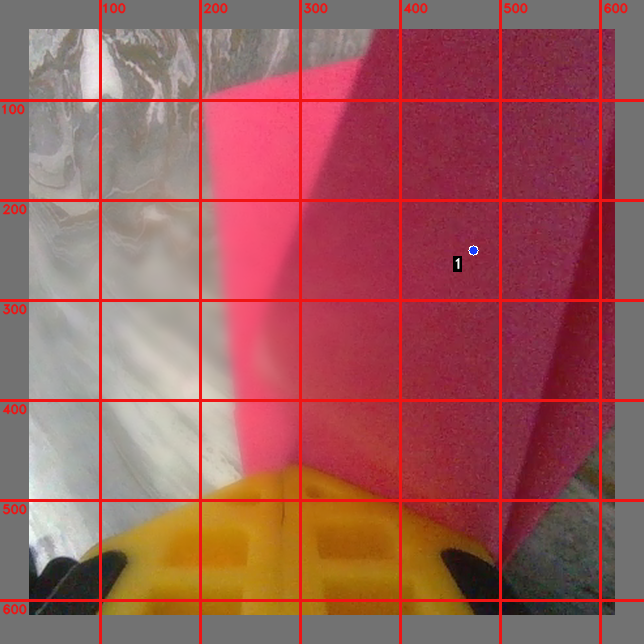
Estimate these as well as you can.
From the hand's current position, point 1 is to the right.
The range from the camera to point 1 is six centimetres.
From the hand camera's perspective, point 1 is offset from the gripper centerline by five centimetres up.
